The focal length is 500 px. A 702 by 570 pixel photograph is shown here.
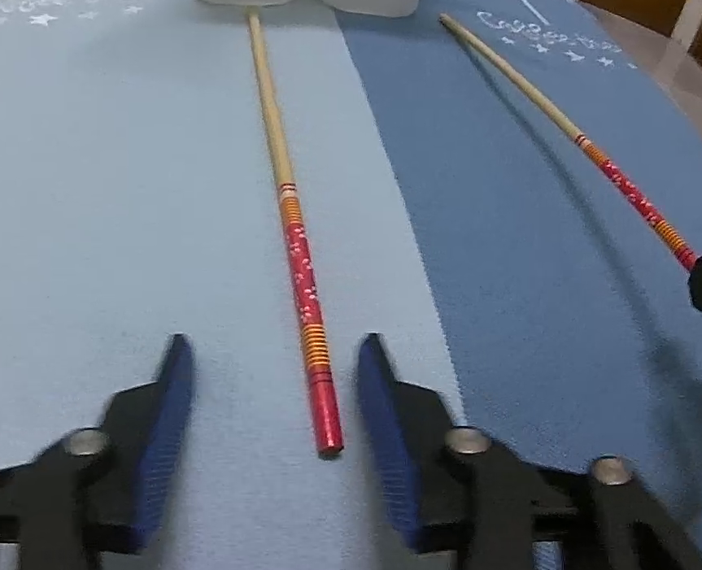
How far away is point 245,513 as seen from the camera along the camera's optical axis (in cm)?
10.7

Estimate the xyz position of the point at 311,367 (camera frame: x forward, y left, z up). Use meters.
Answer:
(0.127, 0.010, -0.021)

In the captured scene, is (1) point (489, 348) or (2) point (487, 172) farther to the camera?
(2) point (487, 172)

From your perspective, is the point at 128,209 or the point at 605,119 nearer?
the point at 128,209

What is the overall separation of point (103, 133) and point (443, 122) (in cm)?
14.4

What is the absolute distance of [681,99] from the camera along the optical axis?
61.95 inches

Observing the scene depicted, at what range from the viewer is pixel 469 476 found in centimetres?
7.8

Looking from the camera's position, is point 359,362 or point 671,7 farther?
point 671,7

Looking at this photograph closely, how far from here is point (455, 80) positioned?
0.24 metres

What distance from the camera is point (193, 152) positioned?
17.2cm

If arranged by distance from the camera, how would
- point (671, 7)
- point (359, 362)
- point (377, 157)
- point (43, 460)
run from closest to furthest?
1. point (43, 460)
2. point (359, 362)
3. point (377, 157)
4. point (671, 7)

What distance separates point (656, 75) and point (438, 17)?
1960 mm

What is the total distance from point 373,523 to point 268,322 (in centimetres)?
6.2

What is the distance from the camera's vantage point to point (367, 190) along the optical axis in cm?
17.6

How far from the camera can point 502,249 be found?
0.17 metres

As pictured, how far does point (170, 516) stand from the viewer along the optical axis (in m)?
0.10

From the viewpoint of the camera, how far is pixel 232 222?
0.16m

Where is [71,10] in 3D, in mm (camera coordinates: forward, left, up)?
(225, 160, 159)

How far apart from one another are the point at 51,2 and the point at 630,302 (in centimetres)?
34.6

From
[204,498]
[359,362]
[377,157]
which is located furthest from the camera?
[377,157]

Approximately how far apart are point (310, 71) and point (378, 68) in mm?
36

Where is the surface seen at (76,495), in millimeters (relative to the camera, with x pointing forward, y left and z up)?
(65, 41, -35)

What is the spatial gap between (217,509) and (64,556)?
5.5 cm
